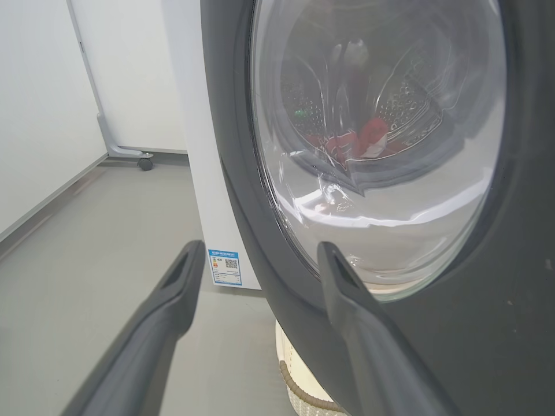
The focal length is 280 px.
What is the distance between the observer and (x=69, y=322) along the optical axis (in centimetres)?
57.7

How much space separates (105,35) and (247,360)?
3.402ft

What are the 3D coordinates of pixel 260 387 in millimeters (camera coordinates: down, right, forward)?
(307, -29, 482)

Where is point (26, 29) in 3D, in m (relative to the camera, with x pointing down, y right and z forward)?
(-0.493, -0.688, 0.702)

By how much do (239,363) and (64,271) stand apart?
518mm

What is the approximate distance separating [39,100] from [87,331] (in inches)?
27.30

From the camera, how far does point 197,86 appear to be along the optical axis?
38.0cm

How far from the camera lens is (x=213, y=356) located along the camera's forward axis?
20.56 inches

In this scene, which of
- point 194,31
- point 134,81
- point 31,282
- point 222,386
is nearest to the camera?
point 194,31

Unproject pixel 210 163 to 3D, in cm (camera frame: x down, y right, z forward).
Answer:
(-7.1, -10.7, 44.9)

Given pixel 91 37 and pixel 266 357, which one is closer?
pixel 266 357

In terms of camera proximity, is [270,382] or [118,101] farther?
[118,101]

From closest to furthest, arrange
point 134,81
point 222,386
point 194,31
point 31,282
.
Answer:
point 194,31 < point 222,386 < point 31,282 < point 134,81

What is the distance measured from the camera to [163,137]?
3.505 ft

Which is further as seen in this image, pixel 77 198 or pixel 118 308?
pixel 77 198

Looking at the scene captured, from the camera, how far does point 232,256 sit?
0.569 m

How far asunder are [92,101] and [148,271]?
713 millimetres

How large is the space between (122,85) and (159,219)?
1.695 feet

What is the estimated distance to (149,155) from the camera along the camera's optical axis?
1.107 meters

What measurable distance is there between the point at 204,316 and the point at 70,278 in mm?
372

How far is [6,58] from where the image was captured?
0.669 m

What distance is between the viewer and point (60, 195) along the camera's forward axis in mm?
970

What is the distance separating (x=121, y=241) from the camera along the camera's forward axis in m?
0.776
